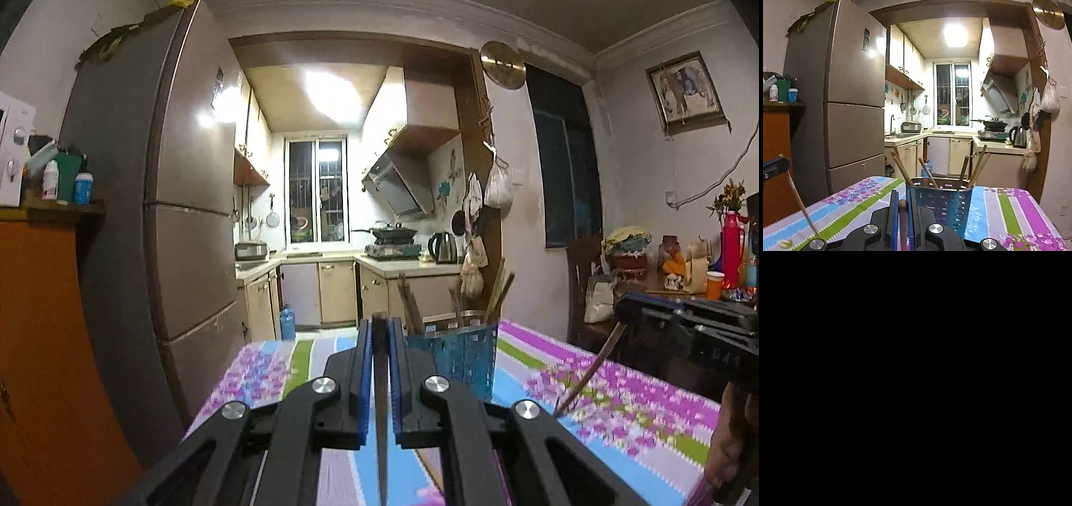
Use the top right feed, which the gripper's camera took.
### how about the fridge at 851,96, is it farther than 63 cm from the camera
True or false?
true

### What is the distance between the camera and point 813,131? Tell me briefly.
It's roughly 85.2 cm from the lens.

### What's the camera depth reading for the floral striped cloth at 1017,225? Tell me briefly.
Somewhere near 37.9 cm.

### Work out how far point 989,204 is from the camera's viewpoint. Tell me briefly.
That's 53.1 cm.

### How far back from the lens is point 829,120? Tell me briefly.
That's 81.6 cm.

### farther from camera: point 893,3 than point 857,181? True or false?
true

